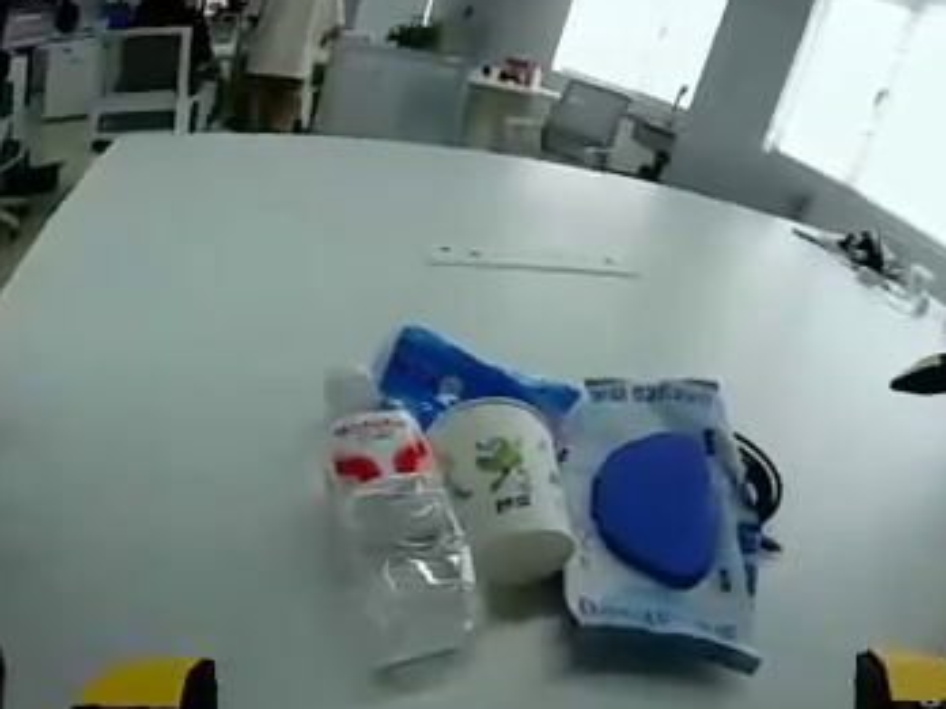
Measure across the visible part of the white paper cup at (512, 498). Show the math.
Real size ≈ 9.6 cm
Edges: (476, 401), (542, 576)
Size in pixels = √((542 − 476)² + (576 − 401)²) = 187 px
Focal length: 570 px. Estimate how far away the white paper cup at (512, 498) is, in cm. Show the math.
Distance = focal length × real size ÷ size in pixels = 570 × 9.6 ÷ 187 = 29.3 cm
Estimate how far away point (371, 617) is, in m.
0.244
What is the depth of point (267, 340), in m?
0.400
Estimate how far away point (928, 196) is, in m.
2.012
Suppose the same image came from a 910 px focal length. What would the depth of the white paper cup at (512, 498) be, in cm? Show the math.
Distance = focal length × real size ÷ size in pixels = 910 × 9.6 ÷ 187 = 46.7 cm
